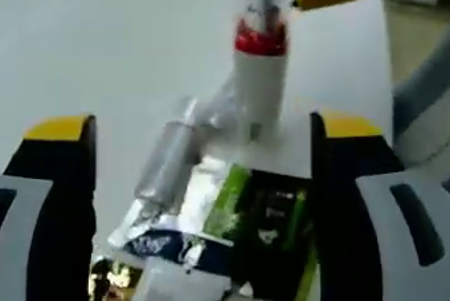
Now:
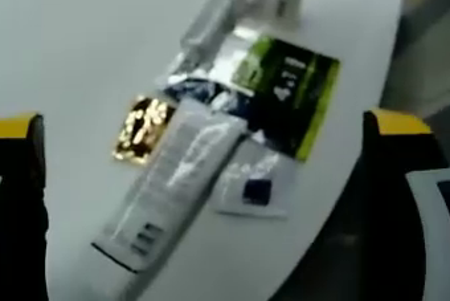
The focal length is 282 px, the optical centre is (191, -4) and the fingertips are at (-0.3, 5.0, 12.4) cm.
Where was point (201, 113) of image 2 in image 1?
[173, 273]
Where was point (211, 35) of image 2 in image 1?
[171, 176]
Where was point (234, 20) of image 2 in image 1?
[199, 149]
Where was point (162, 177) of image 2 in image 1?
out of view
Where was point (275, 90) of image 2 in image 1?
[260, 234]
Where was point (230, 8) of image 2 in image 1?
[192, 137]
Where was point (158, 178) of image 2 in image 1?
out of view
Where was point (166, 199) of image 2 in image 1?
out of view
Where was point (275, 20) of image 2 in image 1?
[250, 145]
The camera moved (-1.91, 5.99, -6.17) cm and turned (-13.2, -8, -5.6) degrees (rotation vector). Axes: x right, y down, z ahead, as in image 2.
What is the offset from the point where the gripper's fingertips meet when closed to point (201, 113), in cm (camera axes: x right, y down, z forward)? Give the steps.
Match in image 1: (173, 273)
Lens distortion: too large to triangulate
Estimated depth: about 22.6 cm
Right of the camera: about 0.9 cm
Down from the camera: about 10.0 cm
Offset = (right, down, depth) - fingertips = (0.9, 10.0, 22.6) - (-0.3, 5.0, 12.4) = (1.2, 5.0, 10.2) cm
Would the fingertips close on that exact spot? no
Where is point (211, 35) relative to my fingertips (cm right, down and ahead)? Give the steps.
Match in image 1: (171, 176)
Lens distortion: too large to triangulate
Estimated depth: about 28.2 cm
Right of the camera = (x - centre x) * depth / focal length = (211 - 191) * 28.2 / 282 = 2.0 cm
Down from the camera = (y - centre y) * depth / focal length = (35 - (-4)) * 28.2 / 282 = 3.9 cm
Offset = (right, down, depth) - fingertips = (2.0, 3.9, 28.2) - (-0.3, 5.0, 12.4) = (2.3, -1.1, 15.8) cm
Would the fingertips close on that exact spot? no
